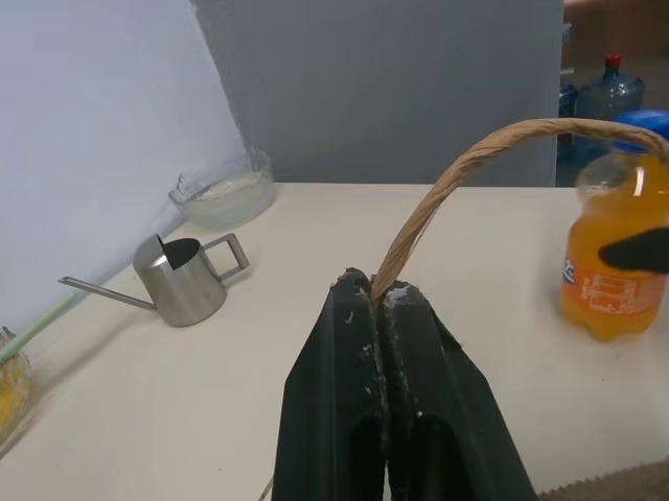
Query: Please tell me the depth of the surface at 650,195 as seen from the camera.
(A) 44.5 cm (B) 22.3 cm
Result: (B)
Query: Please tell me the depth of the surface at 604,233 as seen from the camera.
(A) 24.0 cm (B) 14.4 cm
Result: (A)
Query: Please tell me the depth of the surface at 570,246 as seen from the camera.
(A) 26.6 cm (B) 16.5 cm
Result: (A)
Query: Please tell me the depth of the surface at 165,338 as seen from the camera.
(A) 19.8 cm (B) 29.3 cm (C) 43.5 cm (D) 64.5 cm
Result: (C)
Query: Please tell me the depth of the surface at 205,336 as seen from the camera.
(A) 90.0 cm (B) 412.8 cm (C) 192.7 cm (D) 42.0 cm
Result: (D)
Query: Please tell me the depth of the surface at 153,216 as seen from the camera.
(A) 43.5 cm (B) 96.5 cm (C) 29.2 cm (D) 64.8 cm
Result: (D)
